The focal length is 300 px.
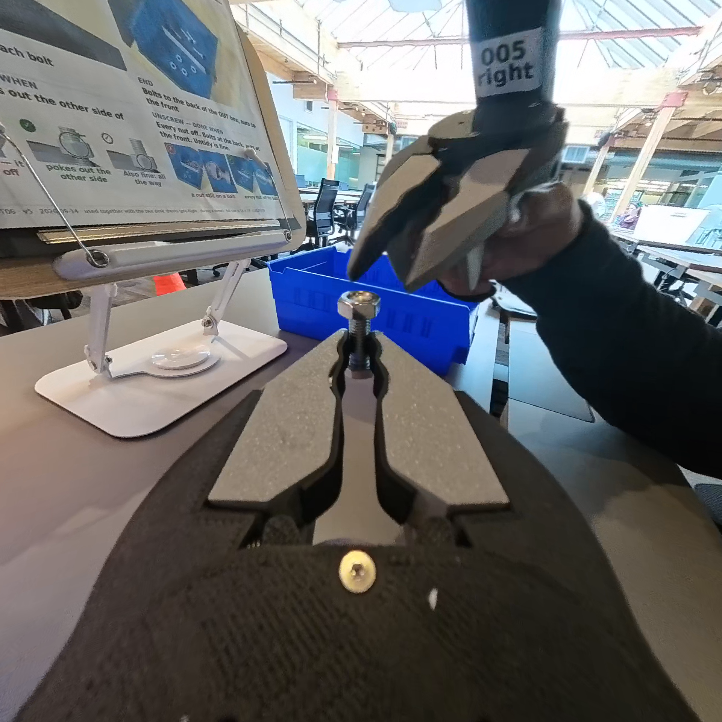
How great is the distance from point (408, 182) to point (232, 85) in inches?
11.08

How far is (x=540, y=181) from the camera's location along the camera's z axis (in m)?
0.150

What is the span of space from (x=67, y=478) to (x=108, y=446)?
0.033m

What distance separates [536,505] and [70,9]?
37.6cm

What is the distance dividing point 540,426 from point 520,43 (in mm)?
314

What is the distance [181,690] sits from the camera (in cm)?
3.9

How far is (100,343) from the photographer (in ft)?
0.933

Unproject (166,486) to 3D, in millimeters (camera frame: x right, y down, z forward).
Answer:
(-43, 28, 67)

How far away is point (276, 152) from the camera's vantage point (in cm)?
36.2

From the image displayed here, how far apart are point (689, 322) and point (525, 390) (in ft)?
0.534

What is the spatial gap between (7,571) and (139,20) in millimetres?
393

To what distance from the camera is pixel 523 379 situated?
41.7cm

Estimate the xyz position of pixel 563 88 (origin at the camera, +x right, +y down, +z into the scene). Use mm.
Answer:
(3269, -4392, 4890)

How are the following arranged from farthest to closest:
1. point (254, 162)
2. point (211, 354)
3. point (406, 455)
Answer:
point (211, 354) > point (254, 162) > point (406, 455)

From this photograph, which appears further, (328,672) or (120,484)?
(120,484)

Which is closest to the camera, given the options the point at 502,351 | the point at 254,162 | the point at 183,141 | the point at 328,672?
the point at 328,672

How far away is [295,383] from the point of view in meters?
0.098

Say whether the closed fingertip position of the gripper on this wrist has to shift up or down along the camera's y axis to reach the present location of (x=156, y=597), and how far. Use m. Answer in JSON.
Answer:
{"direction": "down", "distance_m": 0.054}

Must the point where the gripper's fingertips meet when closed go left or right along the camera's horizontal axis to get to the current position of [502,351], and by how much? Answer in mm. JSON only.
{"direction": "right", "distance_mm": 256}

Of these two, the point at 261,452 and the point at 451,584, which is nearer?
the point at 451,584

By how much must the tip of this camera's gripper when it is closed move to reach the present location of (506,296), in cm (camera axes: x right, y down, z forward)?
(35.5, -14.4, 58.7)

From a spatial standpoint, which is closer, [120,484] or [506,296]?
[120,484]

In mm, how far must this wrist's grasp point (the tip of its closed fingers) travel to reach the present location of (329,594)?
117

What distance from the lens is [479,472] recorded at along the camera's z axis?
7.0 centimetres

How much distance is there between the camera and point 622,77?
4646 mm

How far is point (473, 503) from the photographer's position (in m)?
0.064

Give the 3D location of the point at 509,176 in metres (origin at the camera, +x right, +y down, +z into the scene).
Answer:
(0.071, -0.088, 0.145)
